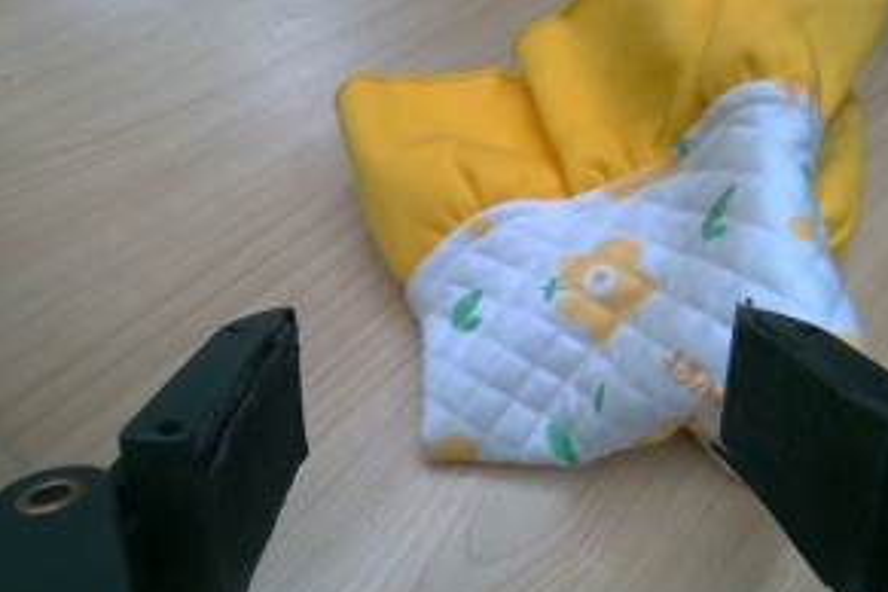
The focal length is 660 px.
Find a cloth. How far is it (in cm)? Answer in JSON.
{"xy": [608, 190], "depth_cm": 19.7}
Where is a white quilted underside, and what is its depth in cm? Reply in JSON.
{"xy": [566, 379], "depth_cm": 17.9}
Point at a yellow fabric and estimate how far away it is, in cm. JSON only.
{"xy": [694, 19], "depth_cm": 18.0}
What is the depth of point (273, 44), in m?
0.306
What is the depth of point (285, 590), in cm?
17.3
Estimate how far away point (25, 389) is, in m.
0.204
